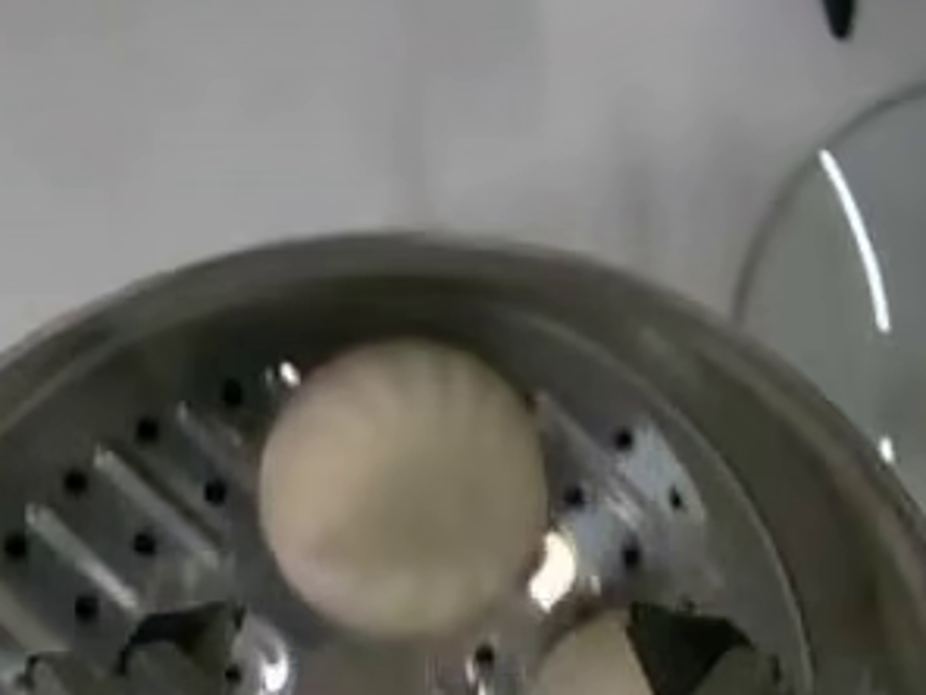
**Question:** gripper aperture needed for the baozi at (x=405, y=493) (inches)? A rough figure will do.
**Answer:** 3

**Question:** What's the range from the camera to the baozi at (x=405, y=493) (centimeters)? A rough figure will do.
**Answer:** 25

